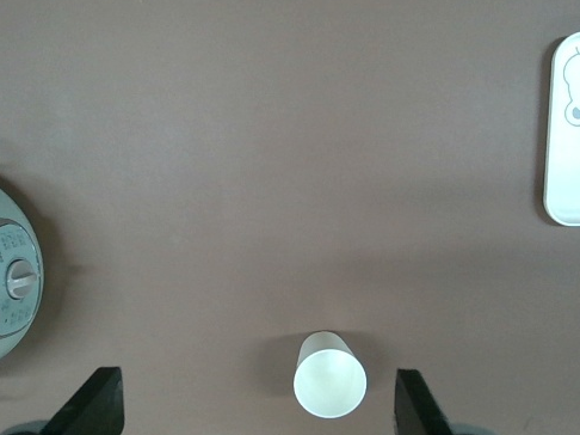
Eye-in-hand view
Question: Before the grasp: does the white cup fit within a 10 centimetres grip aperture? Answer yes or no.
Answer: Yes.

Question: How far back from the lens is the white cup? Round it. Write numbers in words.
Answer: Forty-nine centimetres.

